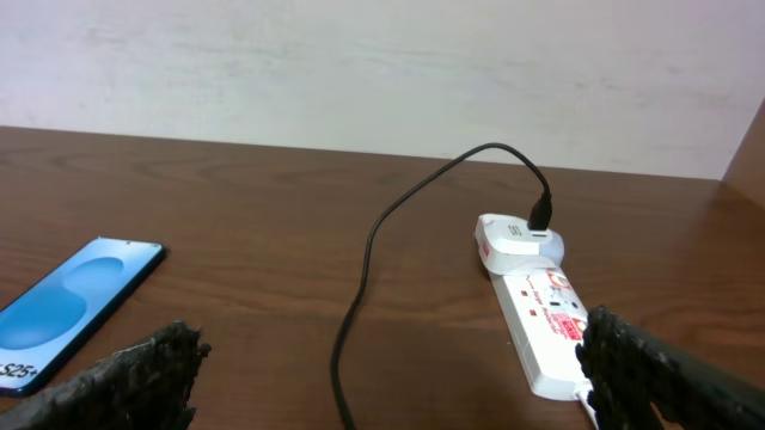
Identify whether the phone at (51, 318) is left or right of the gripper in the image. Left
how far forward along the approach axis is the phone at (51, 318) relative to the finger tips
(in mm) About 151 mm
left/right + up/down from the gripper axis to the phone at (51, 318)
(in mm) 241 mm to the left and 116 mm down
